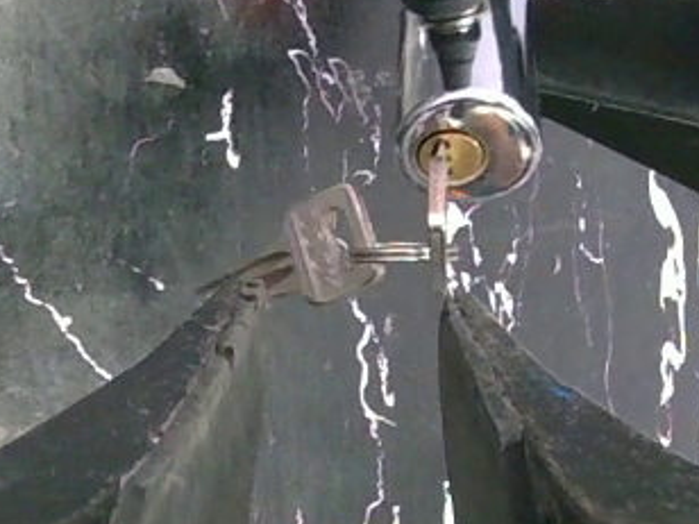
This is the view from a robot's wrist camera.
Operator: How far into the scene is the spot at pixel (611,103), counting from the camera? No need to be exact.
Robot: roughly 19 cm
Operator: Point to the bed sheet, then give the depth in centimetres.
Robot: I can't find the bed sheet in this picture.
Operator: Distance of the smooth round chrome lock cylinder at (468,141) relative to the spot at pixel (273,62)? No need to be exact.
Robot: roughly 7 cm
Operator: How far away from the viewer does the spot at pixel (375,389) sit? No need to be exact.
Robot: roughly 24 cm
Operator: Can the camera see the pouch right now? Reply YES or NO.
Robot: NO
